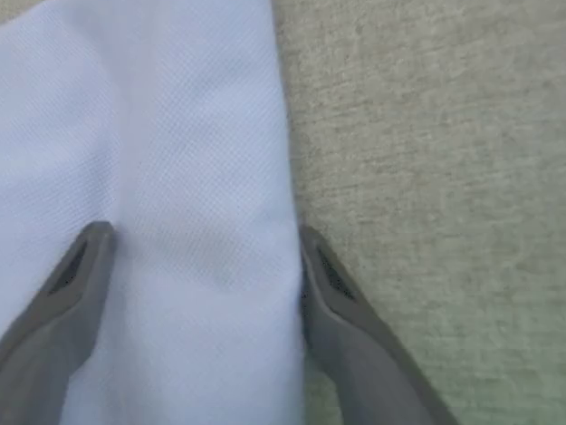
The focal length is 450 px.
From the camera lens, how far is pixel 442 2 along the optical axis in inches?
4.12

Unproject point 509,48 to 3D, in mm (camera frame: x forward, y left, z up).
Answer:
(98, -44, 33)

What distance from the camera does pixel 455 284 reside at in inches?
3.70

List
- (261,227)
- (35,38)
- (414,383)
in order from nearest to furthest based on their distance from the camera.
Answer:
(414,383) → (261,227) → (35,38)

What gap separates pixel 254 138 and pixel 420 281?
0.045 m

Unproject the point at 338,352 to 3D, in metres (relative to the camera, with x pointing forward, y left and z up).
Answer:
(0.082, -0.009, -0.024)

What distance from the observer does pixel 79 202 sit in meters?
0.116

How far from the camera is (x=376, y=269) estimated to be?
0.327 feet

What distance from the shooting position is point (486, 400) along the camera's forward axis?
0.089 metres

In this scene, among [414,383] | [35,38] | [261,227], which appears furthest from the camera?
[35,38]

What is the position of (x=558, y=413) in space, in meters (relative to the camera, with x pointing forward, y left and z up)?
(0.085, -0.045, -0.033)

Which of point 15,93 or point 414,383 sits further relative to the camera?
point 15,93

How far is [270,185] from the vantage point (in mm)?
99

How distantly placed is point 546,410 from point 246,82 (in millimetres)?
81

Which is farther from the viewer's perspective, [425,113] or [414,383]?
[425,113]

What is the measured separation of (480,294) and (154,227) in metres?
0.067

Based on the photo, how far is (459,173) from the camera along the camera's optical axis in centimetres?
9.7

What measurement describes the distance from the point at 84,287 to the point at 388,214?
6.4 centimetres

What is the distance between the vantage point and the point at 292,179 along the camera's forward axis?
11.0 centimetres

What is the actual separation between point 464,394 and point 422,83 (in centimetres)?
6.2

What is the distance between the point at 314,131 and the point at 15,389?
0.082 metres

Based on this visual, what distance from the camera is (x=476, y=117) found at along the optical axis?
3.85 inches

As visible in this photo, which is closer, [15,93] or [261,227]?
[261,227]
